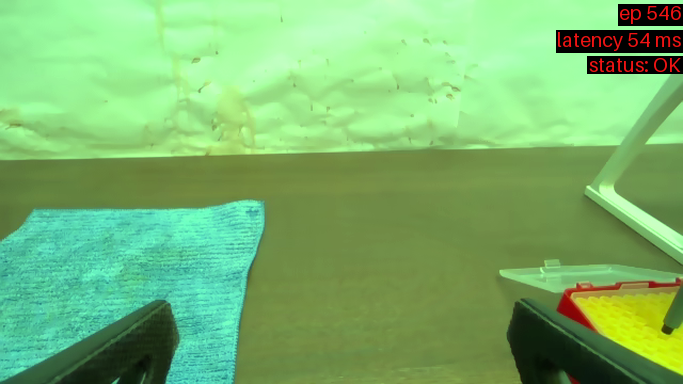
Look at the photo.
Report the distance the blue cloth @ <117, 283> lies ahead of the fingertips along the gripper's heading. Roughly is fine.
Roughly 7 inches.
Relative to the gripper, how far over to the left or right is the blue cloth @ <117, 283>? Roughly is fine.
9 inches to the left to line up with the blue cloth @ <117, 283>.
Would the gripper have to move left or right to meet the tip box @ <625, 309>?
That's right.
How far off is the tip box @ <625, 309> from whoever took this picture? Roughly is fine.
The tip box @ <625, 309> sits about 9 inches away.
